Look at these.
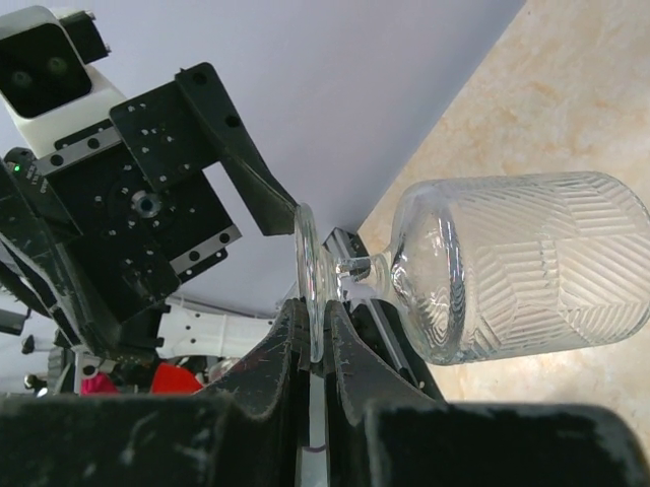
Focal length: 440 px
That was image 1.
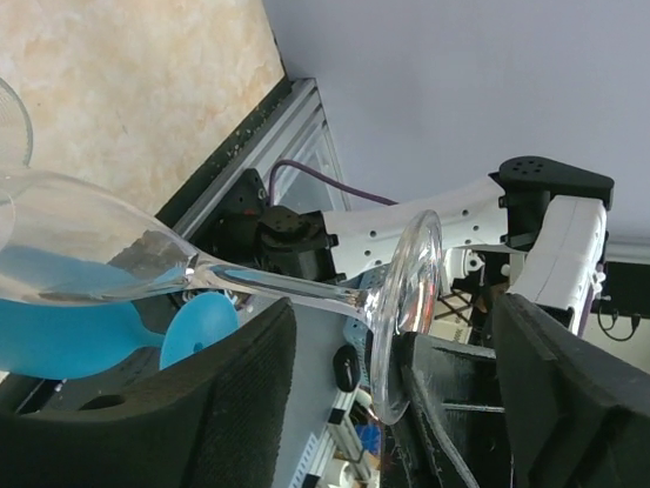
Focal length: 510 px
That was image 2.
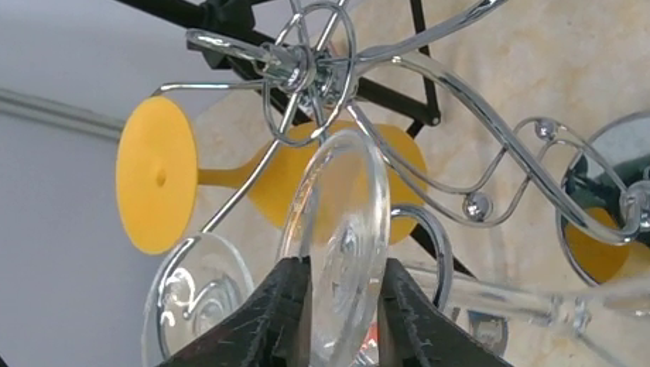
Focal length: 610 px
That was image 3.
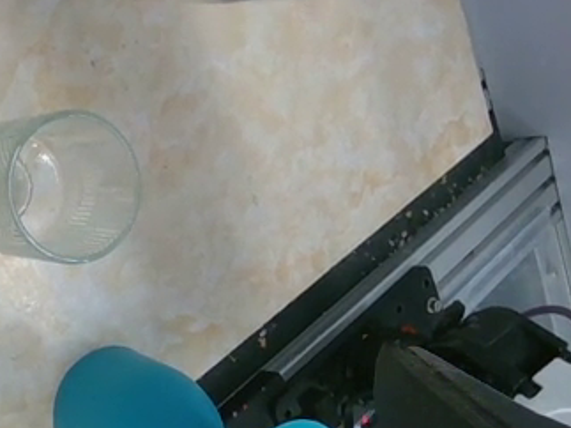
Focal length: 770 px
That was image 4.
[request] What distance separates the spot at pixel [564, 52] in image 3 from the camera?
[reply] 51.8 cm
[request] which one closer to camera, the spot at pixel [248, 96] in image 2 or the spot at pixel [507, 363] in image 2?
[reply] The spot at pixel [507, 363] in image 2
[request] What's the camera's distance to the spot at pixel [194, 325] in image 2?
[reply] 34.2 cm
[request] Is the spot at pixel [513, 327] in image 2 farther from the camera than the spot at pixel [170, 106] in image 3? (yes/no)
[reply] No
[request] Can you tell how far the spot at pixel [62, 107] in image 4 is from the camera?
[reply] 44.3 cm
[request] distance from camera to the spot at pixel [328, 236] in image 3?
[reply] 17.3 cm
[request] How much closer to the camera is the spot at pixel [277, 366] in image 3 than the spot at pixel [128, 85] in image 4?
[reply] 38.0 cm
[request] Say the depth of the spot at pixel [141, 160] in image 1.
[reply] 23.3 cm
